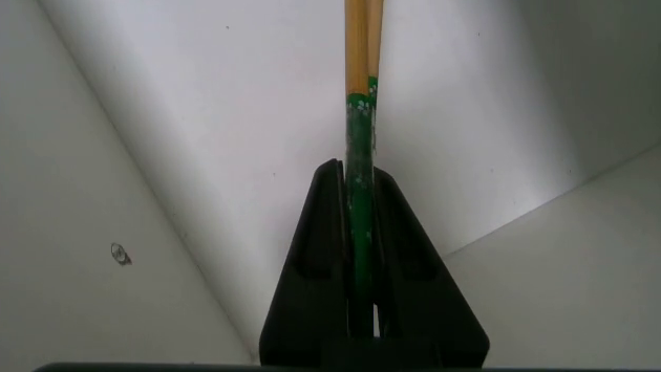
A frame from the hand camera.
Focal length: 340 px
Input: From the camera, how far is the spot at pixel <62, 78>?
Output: roughly 177 millimetres
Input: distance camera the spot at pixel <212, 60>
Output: roughly 189 millimetres
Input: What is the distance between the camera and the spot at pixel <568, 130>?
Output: roughly 191 millimetres
